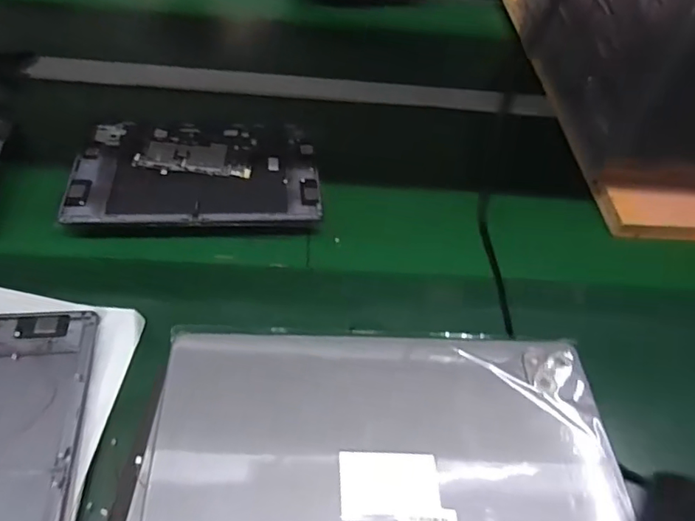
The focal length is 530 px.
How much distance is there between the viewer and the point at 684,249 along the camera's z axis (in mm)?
565

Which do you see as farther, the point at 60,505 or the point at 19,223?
the point at 19,223

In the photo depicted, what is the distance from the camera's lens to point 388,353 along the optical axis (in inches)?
21.48

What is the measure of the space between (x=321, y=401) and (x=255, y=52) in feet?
2.774

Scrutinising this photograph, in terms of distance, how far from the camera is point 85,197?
515 millimetres

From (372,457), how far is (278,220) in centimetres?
29.5

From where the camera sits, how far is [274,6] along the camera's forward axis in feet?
3.464

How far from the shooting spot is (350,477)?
281mm

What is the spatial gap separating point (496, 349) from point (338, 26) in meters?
0.915

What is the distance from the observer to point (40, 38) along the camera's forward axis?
0.962 m

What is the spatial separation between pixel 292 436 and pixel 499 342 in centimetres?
27.0

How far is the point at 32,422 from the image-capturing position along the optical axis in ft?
1.280

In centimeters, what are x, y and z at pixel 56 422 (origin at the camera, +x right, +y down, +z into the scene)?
(-21.6, 11.9, 39.1)

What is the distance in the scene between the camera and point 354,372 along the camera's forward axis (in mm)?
545

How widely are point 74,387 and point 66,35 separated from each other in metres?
0.859

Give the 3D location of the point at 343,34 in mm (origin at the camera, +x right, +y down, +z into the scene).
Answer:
(-9, -474, 1077)

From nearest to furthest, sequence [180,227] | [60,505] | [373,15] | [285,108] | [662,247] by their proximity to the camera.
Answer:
[60,505], [180,227], [662,247], [285,108], [373,15]

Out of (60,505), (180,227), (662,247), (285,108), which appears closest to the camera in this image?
(60,505)

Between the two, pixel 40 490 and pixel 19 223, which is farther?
pixel 19 223

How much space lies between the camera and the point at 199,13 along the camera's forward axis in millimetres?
1060

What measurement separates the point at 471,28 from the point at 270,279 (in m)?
0.738

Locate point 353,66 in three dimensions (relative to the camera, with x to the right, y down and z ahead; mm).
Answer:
(13, -418, 1109)
